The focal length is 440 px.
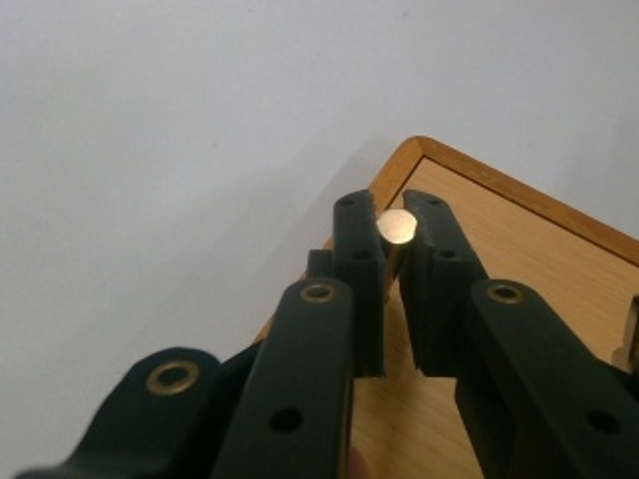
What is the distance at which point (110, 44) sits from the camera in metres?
0.156

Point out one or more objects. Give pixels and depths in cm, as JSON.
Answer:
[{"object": "small round wooden peg", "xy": [398, 224], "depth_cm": 9.1}]

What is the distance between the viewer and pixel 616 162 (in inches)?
7.71

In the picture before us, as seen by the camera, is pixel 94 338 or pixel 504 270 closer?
pixel 94 338

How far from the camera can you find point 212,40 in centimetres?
16.6

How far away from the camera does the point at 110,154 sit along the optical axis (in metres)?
0.140

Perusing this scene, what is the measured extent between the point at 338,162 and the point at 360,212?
0.066m

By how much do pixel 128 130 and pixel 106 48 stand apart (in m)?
0.034

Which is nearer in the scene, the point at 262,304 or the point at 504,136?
the point at 262,304

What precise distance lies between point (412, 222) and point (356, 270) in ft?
0.062

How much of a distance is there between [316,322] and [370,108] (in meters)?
0.124

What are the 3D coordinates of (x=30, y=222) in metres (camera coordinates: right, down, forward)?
(-0.080, -0.005, 0.127)

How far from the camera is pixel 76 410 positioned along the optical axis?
0.112m

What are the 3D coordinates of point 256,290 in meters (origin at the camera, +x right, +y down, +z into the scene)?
(-0.019, 0.016, 0.135)

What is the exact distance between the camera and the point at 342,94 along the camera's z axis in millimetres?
171

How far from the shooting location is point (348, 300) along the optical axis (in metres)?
0.073

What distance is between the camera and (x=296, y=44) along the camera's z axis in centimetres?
17.5
